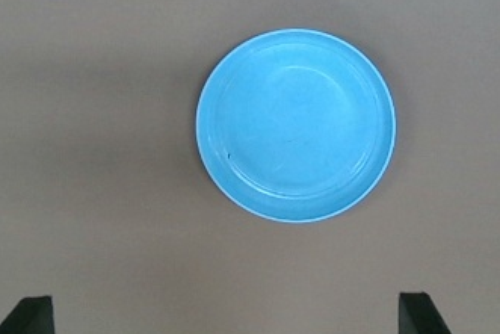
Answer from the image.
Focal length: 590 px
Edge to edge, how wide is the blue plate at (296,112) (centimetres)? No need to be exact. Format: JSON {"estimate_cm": 20}
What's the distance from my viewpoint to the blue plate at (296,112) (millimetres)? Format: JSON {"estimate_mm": 597}
